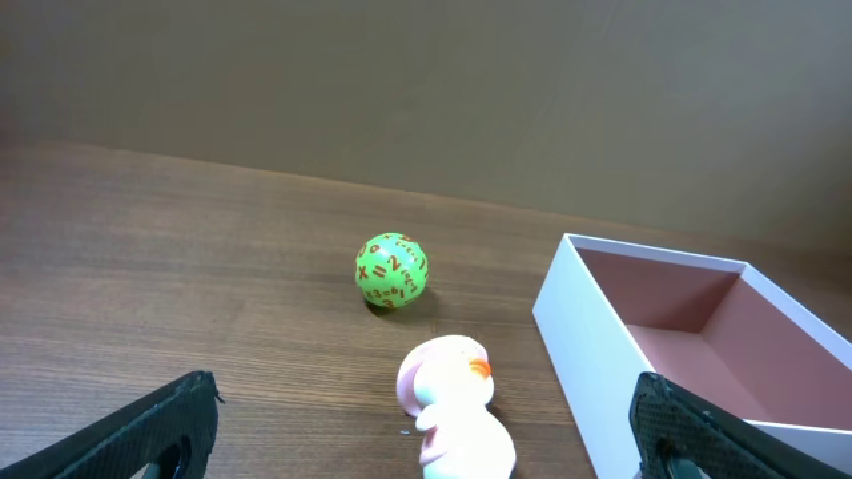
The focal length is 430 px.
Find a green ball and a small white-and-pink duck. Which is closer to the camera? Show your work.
Green ball: at (393, 270), depth ~ 35.2 cm
Small white-and-pink duck: at (453, 407), depth ~ 25.4 cm
Depths: 25.4 < 35.2
Answer: small white-and-pink duck
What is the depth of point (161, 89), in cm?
51.9
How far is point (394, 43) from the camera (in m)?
0.51
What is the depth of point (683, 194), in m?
0.67
